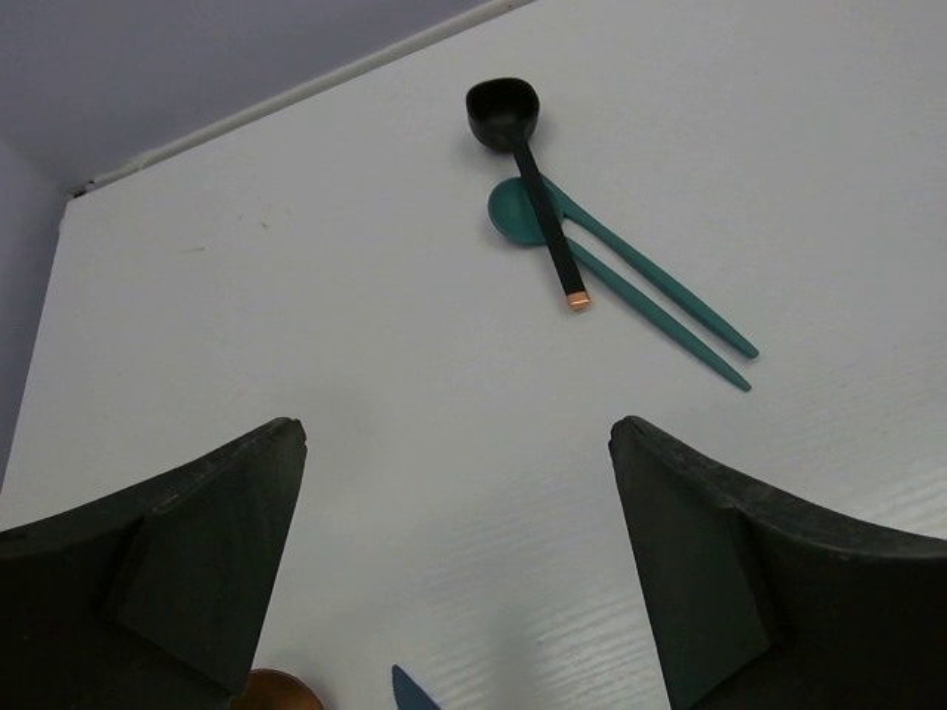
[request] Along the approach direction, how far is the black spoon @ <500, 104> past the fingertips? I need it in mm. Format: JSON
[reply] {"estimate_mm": 280}
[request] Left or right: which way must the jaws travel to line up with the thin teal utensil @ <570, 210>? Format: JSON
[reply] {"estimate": "right"}
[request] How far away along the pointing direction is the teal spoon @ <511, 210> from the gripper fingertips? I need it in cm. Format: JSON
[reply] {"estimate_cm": 19}
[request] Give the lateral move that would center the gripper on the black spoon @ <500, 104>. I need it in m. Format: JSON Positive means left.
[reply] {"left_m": -0.02}
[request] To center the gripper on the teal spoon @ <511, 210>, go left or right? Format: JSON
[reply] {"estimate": "right"}
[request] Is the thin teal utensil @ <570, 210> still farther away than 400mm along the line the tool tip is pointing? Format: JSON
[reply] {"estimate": false}
